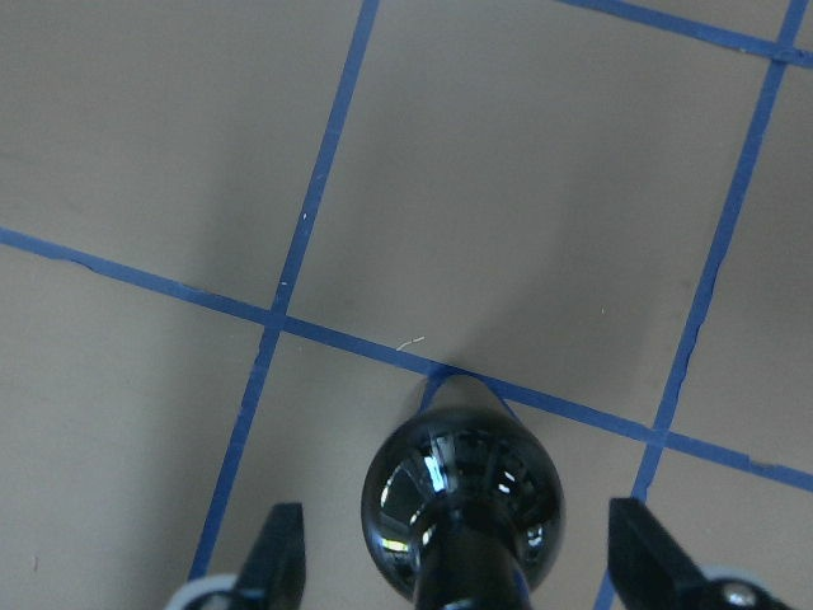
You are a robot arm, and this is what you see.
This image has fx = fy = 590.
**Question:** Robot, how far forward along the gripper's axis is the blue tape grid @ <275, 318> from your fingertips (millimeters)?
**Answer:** 209 millimeters in the pointing direction.

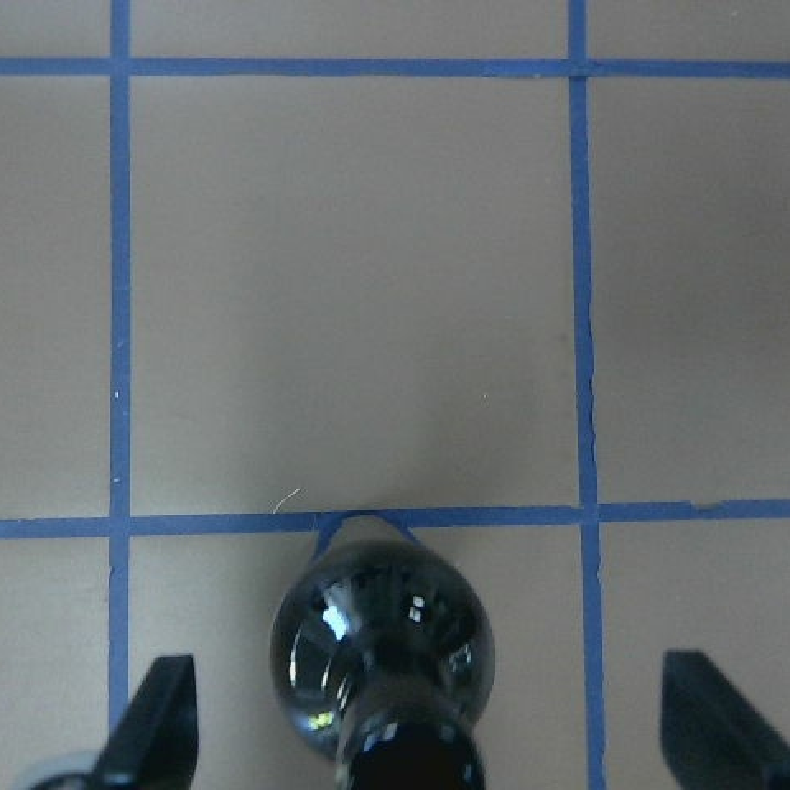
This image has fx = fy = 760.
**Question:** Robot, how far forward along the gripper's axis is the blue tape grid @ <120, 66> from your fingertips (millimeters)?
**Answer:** 265 millimeters in the pointing direction.

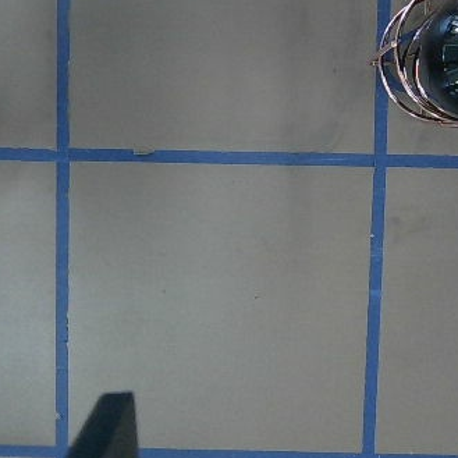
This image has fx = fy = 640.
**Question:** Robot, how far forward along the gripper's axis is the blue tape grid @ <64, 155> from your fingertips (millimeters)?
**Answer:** 344 millimeters in the pointing direction.

